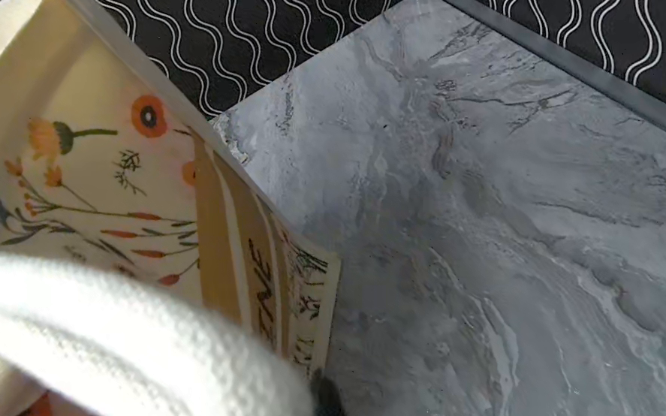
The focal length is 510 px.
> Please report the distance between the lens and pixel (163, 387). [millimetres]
94 millimetres
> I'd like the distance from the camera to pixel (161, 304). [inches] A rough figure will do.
4 inches
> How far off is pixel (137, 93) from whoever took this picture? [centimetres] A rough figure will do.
25 centimetres
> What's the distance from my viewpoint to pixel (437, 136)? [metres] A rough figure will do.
0.49 metres
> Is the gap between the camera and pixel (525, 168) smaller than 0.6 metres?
yes
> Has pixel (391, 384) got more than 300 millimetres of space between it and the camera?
yes
